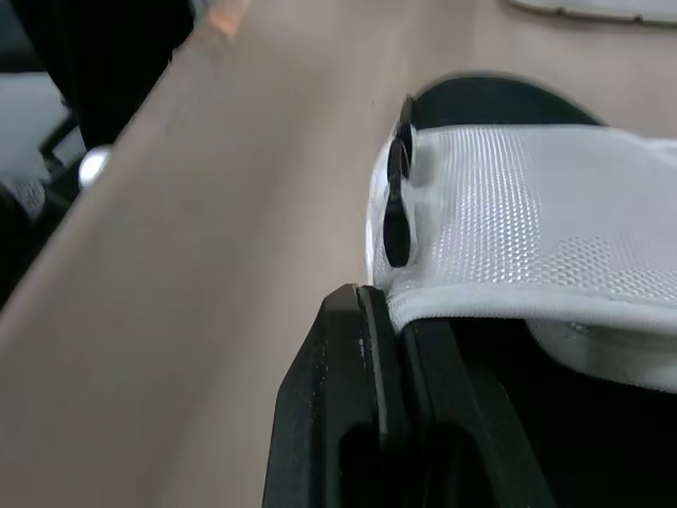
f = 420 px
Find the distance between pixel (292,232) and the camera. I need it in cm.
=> 15.1 centimetres
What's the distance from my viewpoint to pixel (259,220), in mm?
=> 155 millimetres
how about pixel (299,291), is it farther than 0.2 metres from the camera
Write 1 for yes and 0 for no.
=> 0
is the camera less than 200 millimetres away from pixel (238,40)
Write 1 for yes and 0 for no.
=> 0
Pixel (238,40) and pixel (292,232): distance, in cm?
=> 14.9 centimetres
